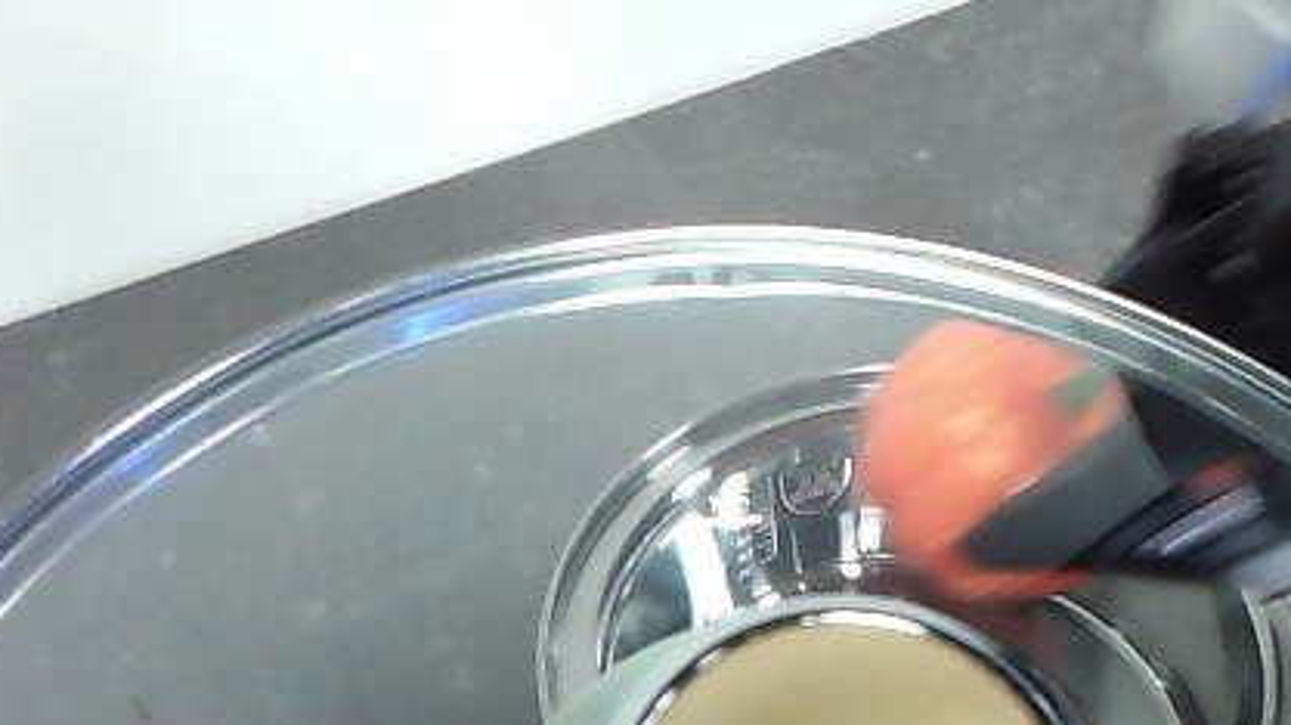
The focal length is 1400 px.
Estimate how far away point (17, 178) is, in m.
0.705
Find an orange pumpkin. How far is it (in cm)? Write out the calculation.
Position in the image: (982, 407)
Edges: (950, 589), (1016, 331)
Apparent size = sqrt((1016 - 950)**2 + (589 - 331)**2) = 266 px
True size ~ 4.6 cm
Depth = focal length * true size / apparent size = 1400 * 4.6 / 266 = 24.2 cm
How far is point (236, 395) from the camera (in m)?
0.205
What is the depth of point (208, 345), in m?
0.739
